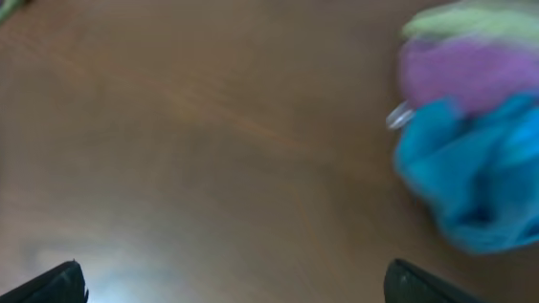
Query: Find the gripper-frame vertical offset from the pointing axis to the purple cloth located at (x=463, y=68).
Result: 33 mm up
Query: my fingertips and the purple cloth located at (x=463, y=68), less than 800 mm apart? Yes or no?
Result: yes
